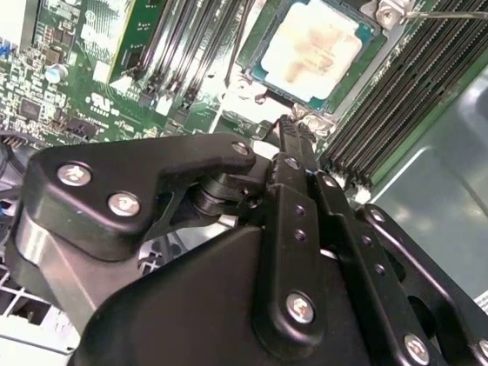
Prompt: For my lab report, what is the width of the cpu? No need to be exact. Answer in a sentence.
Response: The estimated width of the cpu is 47mm.

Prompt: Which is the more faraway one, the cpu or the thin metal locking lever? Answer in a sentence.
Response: Of the cpu and the thin metal locking lever, the one farther from the camera is the cpu.

